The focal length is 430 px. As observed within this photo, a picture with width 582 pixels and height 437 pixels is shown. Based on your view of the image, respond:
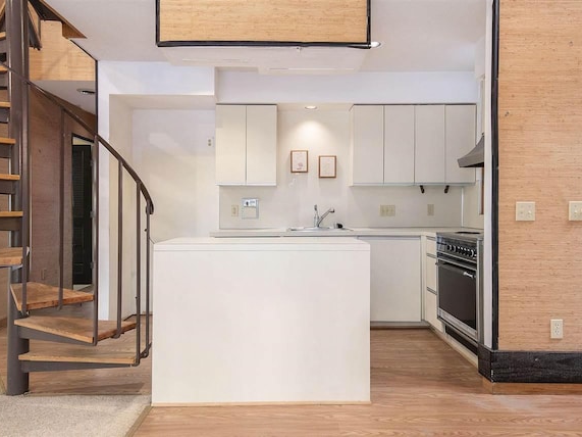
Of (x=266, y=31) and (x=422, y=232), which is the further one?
(x=422, y=232)

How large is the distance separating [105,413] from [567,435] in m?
2.47

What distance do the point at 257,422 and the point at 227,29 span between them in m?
2.41

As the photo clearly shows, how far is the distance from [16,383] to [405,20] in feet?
11.7

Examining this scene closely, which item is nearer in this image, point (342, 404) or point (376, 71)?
point (342, 404)

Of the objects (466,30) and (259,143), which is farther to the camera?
(259,143)

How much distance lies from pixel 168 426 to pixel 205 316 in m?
0.59

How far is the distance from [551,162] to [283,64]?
202 centimetres

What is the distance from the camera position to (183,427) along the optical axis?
228 centimetres

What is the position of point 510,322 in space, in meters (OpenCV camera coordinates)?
(1.40, 0.66, 2.75)

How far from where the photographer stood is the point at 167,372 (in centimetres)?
253

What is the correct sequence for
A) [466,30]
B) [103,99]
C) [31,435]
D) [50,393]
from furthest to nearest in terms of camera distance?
[103,99], [466,30], [50,393], [31,435]

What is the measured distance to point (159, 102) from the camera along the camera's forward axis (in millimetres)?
4471

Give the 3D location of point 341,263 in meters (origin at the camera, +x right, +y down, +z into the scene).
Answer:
(0.30, 0.26, 2.52)

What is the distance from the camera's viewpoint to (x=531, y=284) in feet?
9.00

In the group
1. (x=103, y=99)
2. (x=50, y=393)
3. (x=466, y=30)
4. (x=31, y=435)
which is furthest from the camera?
(x=103, y=99)

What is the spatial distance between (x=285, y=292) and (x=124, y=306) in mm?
2690

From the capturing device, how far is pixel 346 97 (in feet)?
14.7

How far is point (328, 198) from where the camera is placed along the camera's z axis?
4.85 meters

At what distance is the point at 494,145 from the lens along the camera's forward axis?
2.75 m

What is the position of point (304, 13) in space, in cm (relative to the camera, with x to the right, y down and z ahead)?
(9, -135, 286)

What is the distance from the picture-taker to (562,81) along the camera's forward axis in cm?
273

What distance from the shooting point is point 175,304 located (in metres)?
2.52
